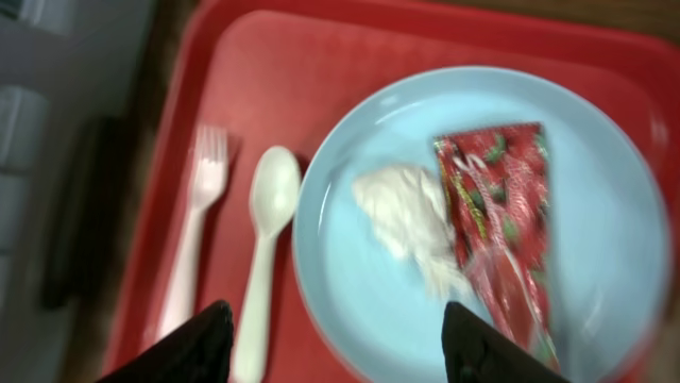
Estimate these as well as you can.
[request] Give me the in-plane correction for aiming the gripper at the red wrapper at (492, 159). A rough figure will do.
[reply] 3 inches right, 0 inches up.
[request] In the approach direction, what's the distance between the fingertips and the red wrapper? A rough figure will do.
[reply] Roughly 4 inches.
